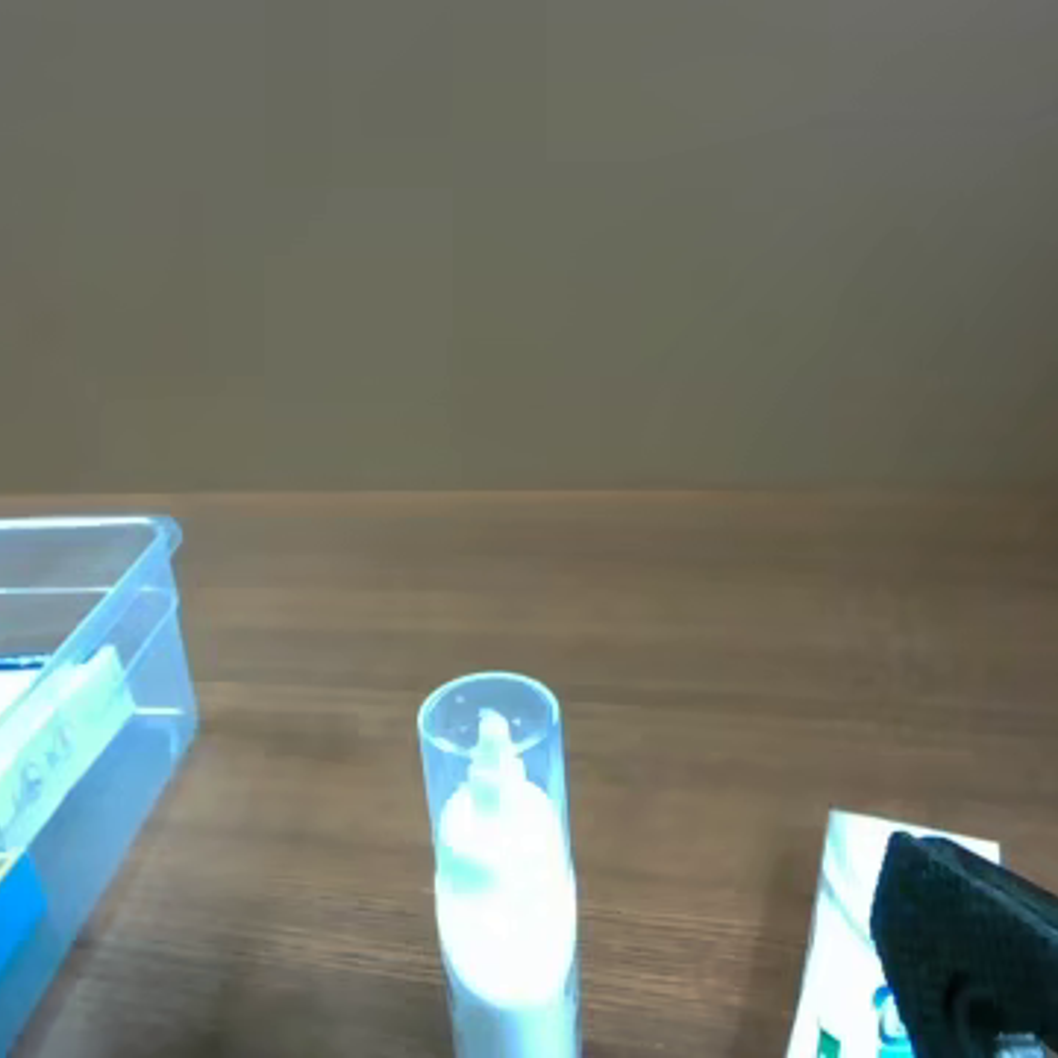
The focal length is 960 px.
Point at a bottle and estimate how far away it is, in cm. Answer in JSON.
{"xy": [489, 715], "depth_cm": 19.4}
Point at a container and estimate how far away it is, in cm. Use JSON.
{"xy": [30, 601], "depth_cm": 42.2}
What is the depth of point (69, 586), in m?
0.418
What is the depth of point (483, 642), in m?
0.467
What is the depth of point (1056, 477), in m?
0.548
